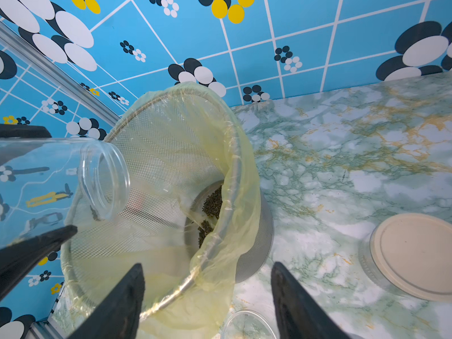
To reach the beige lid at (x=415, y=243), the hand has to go right.
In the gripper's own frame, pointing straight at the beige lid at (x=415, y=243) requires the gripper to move down.
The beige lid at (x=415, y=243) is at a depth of 20.5 centimeters.
